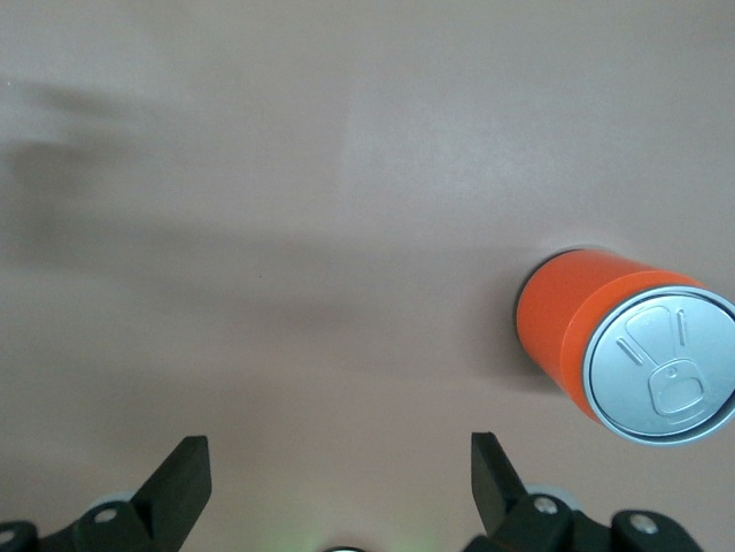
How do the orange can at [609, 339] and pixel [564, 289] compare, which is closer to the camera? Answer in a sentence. In the depth comparison of the orange can at [609, 339] and pixel [564, 289], the closer one is the orange can at [609, 339].
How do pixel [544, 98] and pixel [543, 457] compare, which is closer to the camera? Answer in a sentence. In the depth comparison of pixel [544, 98] and pixel [543, 457], the closer one is pixel [544, 98].
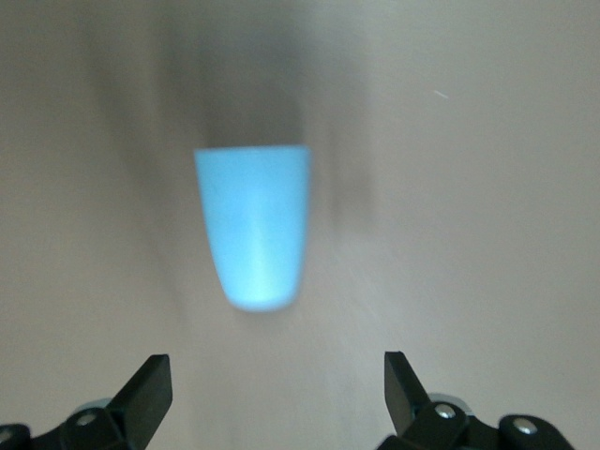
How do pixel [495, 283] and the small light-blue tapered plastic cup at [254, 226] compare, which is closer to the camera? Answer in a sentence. In the depth comparison of pixel [495, 283] and the small light-blue tapered plastic cup at [254, 226], the closer one is the small light-blue tapered plastic cup at [254, 226].
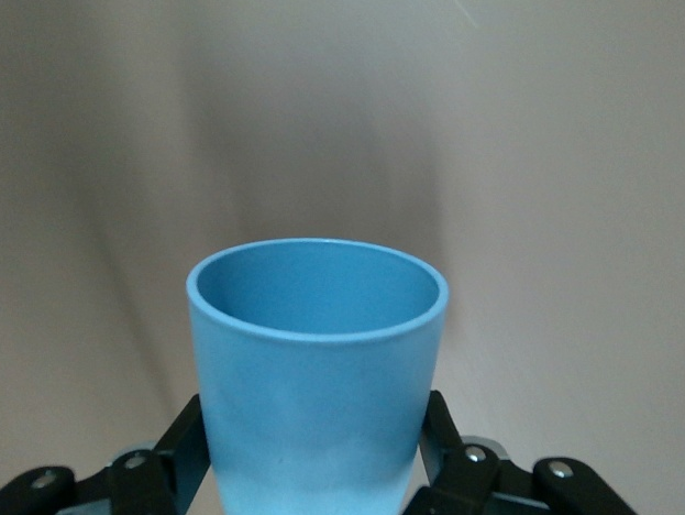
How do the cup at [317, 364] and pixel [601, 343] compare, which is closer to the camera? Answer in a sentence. In the depth comparison of the cup at [317, 364] and pixel [601, 343], the closer one is the cup at [317, 364].
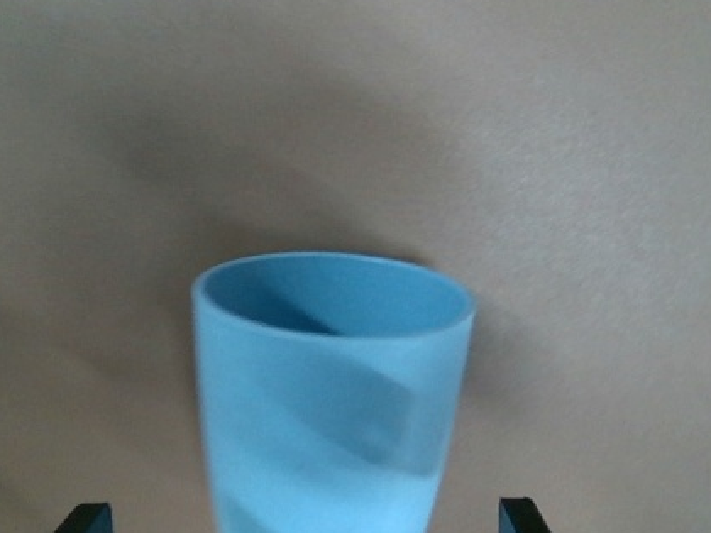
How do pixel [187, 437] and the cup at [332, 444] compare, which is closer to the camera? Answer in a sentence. In the depth comparison of pixel [187, 437] and the cup at [332, 444], the closer one is the cup at [332, 444].
